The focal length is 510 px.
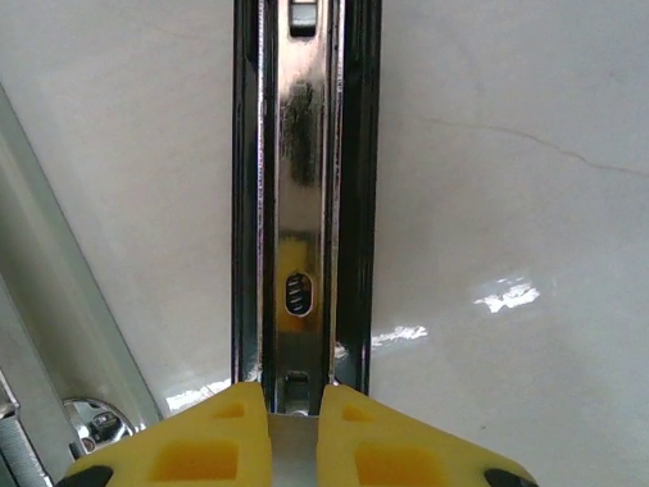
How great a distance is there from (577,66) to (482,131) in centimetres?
2.5

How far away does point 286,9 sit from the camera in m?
0.085

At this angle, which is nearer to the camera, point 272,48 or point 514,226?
point 272,48

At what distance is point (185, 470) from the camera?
0.072 metres

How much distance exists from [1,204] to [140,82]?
4.6 centimetres

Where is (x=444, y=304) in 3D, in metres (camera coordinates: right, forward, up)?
(0.031, 0.132, -0.016)

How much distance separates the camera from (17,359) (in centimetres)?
11.1

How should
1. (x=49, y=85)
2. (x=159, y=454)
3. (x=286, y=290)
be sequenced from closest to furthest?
(x=159, y=454) → (x=286, y=290) → (x=49, y=85)

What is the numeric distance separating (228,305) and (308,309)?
0.046m

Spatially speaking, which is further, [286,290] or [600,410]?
[600,410]

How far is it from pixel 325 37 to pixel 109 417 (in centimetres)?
11.2

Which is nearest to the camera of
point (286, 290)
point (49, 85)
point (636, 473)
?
point (286, 290)

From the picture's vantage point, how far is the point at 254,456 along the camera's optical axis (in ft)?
0.219

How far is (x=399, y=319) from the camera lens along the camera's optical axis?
0.438 feet

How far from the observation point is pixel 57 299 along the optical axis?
0.420ft

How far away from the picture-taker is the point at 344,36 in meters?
0.085

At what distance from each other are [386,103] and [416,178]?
20 mm

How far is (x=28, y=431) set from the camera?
0.356ft

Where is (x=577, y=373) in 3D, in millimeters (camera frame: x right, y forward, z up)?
(66, 136, -34)

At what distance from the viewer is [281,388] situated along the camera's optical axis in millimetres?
96

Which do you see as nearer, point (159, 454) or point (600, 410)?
point (159, 454)

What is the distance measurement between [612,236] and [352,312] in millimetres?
70

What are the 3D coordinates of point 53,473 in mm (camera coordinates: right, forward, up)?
(-62, 111, -53)
